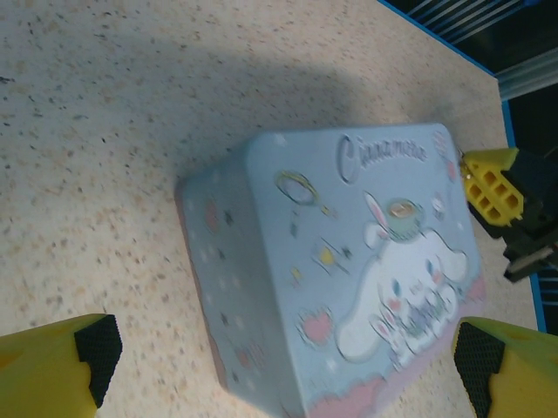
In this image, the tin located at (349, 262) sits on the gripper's right.
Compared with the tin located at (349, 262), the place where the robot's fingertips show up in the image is lower.
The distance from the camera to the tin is 149 millimeters.
